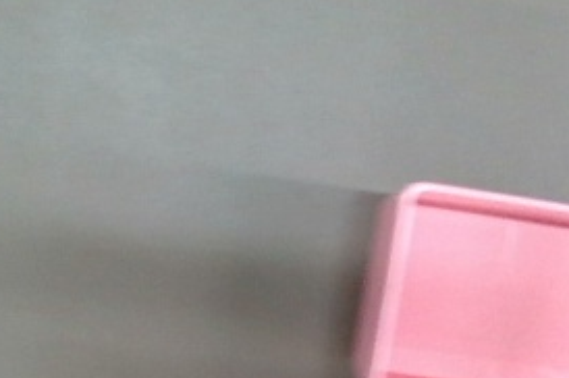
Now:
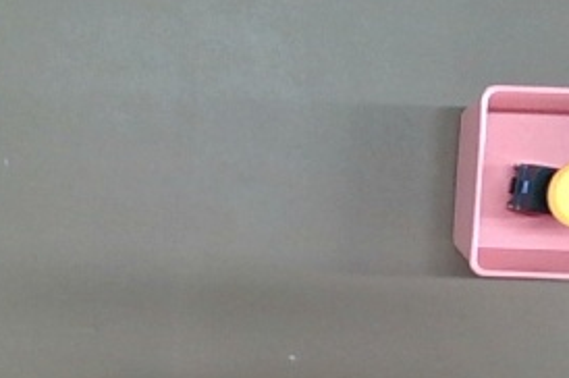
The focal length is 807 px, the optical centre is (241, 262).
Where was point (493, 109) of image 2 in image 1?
[420, 202]
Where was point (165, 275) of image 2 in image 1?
out of view
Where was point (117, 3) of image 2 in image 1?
out of view
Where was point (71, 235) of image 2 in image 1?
out of view
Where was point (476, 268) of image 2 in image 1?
out of view
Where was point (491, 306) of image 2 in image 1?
out of view
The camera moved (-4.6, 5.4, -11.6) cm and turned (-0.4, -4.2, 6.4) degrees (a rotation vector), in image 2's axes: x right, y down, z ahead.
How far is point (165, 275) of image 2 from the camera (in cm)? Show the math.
Match in image 1: out of view, so can't triangulate
Depth ≈ 53.8 cm
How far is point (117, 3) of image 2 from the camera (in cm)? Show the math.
Match in image 1: out of view, so can't triangulate
Depth ≈ 51.5 cm
